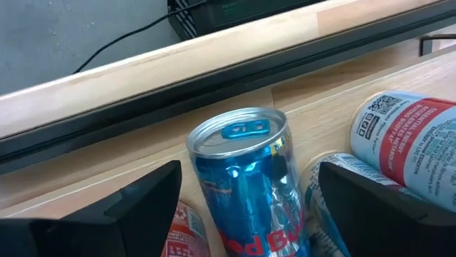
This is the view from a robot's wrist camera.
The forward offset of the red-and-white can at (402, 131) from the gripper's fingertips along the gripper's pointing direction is 2.2 centimeters.
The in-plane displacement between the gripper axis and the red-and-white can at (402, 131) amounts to 8.5 centimeters to the right and 1.2 centimeters up.
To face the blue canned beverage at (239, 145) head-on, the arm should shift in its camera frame up.
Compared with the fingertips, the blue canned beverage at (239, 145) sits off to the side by 0.6 centimeters to the left.
